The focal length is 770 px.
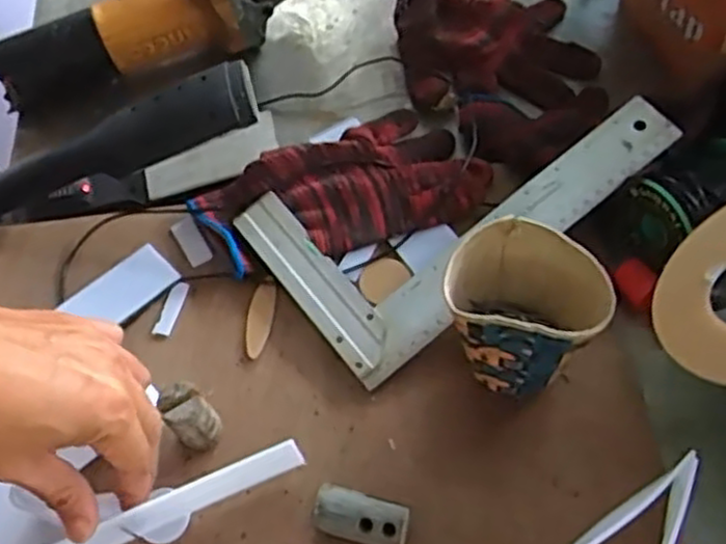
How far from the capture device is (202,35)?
2.030ft

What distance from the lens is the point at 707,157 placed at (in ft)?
1.592

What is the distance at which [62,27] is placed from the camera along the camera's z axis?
60.2cm

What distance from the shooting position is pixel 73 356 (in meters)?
0.364

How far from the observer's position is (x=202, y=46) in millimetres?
625

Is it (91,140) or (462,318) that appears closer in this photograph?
(462,318)

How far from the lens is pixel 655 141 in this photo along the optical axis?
49.4cm

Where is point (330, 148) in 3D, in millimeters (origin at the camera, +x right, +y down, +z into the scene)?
(-23, -87, 543)

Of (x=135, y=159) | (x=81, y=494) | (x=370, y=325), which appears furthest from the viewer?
(x=135, y=159)

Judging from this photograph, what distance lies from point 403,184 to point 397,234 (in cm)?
3.9

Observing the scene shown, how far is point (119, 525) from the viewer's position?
1.337 feet

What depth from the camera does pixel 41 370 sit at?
349 mm

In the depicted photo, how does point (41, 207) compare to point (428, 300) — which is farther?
point (41, 207)

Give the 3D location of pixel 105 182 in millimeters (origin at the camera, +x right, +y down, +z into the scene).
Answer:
(-190, -66, 568)

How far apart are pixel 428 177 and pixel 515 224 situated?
0.129 m

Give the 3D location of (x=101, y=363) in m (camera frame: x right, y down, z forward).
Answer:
(-0.126, 0.044, 0.370)

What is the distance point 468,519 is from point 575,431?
0.081 m

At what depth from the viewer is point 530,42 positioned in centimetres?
62.2

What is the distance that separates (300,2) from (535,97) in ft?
0.761

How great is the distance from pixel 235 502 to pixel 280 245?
16.4cm

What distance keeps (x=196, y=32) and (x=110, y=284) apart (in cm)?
22.7

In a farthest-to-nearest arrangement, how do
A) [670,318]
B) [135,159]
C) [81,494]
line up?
[135,159] > [81,494] > [670,318]

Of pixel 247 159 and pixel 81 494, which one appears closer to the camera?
pixel 81 494
